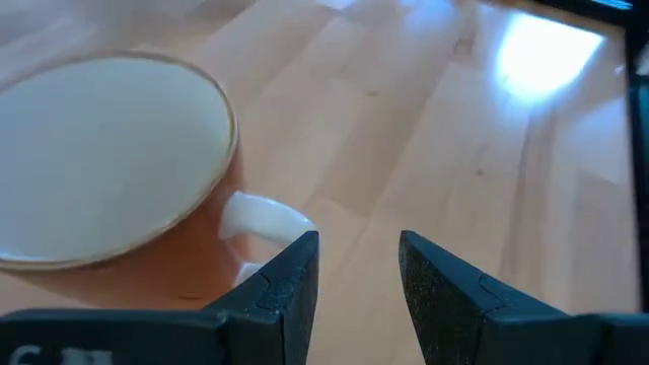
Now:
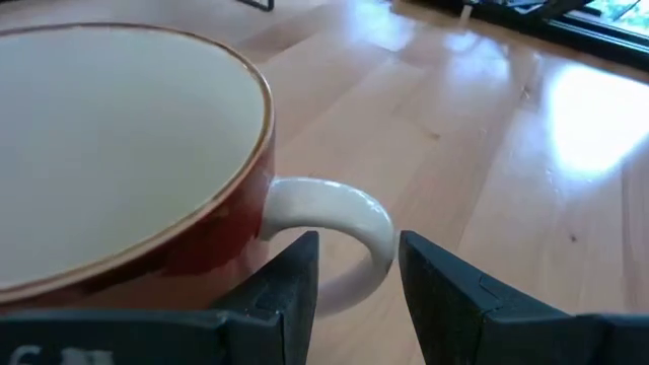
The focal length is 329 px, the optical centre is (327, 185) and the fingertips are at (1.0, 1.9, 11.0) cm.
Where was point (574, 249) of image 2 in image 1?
[478, 182]
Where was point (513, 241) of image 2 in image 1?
[430, 180]
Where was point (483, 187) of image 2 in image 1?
[410, 137]
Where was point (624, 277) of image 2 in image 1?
[513, 205]
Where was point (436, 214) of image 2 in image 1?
[367, 165]
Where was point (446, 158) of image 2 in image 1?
[381, 114]
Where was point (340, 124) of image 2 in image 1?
[287, 89]
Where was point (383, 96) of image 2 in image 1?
[328, 58]
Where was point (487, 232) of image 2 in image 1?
[409, 176]
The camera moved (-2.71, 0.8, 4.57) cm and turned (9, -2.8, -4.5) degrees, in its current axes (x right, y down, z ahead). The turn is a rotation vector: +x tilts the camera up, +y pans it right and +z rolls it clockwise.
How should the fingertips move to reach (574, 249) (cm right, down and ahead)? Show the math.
In image 1: (478, 182)
Lens distortion: small
With the camera's turn undone = (478, 182) rotated by (-9, 2.8, 4.5) degrees = (498, 248)
Parallax in x = 498 - 574 = -76 px
Pixels from centre = 498 - 327 = 171 px
Depth = (focal length · move right - pixels from centre · move ahead) / parallax = (329 · (-2.71) - 171 · 4.57) / (-76) = (-891.59 - 781.47) / (-76) = -1673.06 / (-76) = 22.0 cm
Right of the camera ≈ 16.7 cm
Down from the camera ≈ 4.3 cm
Offset = (right, down, depth) - fingertips = (16.7, 4.3, 22.0) - (1.0, 1.9, 11.0) = (15.7, 2.4, 11.0) cm
Is that point where the fingertips would close? no
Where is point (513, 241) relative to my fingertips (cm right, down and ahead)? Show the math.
In image 1: (430, 180)
Lens distortion: small
With the camera's turn undone = (430, 180) rotated by (-9, 2.8, 4.5) degrees = (447, 241)
Parallax in x = 447 - 513 = -66 px
Pixels from centre = 447 - 327 = 120 px
Depth = (focal length · move right - pixels from centre · move ahead) / parallax = (329 · (-2.71) - 120 · 4.57) / (-66) = (-891.59 - 548.4) / (-66) = -1439.99 / (-66) = 21.8 cm
Right of the camera = (x - centre x) · depth / focal length = (513 - 327) · 21.8 / 329 = 12.3 cm
Down from the camera = (y - centre y) · depth / focal length = (241 - 185) · 21.8 / 329 = 3.7 cm
Offset = (right, down, depth) - fingertips = (12.3, 3.7, 21.8) - (1.0, 1.9, 11.0) = (11.3, 1.8, 10.8) cm
Is that point where the fingertips would close? no
